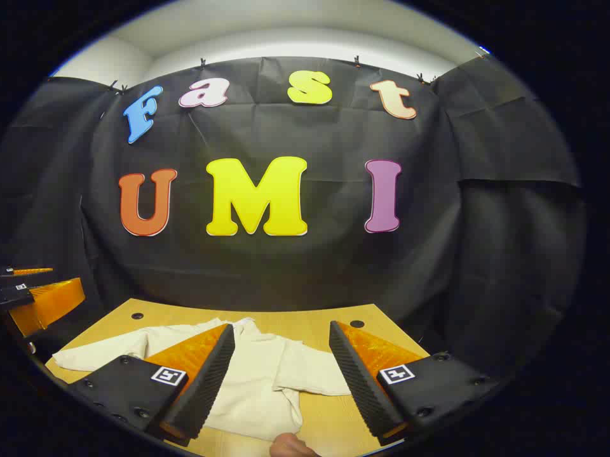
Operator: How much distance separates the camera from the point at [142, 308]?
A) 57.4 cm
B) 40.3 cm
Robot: A
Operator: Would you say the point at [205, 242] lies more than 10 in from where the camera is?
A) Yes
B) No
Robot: A
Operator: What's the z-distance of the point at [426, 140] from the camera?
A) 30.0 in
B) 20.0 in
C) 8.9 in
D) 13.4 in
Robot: A
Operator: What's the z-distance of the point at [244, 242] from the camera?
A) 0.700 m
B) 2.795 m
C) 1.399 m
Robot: A
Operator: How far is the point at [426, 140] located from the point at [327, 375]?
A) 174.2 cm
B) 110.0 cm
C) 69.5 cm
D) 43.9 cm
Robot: B
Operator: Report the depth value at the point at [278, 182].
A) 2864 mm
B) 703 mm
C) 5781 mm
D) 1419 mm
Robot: B
